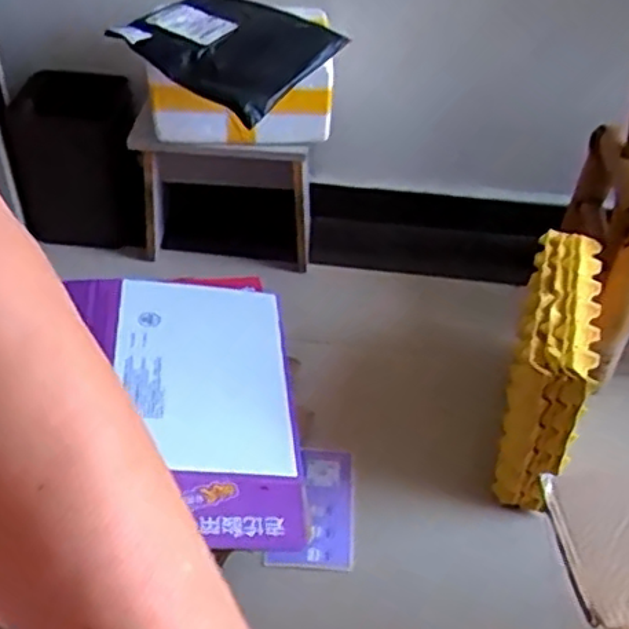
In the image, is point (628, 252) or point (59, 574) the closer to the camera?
point (59, 574)

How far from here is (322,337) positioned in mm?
1373

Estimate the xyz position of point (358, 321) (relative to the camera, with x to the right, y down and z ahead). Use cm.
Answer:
(7.8, 1.2, 137.0)

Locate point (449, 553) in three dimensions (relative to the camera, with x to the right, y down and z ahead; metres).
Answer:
(0.205, 0.364, 1.164)

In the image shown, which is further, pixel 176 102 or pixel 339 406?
pixel 339 406

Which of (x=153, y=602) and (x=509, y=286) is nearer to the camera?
(x=153, y=602)

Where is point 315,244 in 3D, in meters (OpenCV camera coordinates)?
(0.003, -0.144, 1.580)

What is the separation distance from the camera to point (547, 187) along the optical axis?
142.9 cm

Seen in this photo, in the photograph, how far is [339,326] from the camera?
137.6cm

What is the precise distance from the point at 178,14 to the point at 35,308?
1058 mm

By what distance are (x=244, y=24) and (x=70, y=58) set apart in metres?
0.284

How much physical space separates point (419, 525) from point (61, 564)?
40.82 inches

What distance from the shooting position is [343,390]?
4.291ft

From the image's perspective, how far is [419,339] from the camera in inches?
50.83

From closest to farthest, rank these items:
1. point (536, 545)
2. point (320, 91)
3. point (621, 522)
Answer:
point (621, 522) → point (536, 545) → point (320, 91)

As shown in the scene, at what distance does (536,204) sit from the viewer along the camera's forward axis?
1.468 m

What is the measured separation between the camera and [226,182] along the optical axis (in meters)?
1.443

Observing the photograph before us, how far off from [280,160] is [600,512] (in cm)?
79.3

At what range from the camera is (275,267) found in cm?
146.5

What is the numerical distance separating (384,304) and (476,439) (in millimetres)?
321

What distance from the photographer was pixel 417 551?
3.898 ft

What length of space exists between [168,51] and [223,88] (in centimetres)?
13.7

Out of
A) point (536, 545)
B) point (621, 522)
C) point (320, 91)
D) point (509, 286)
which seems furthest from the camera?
point (509, 286)
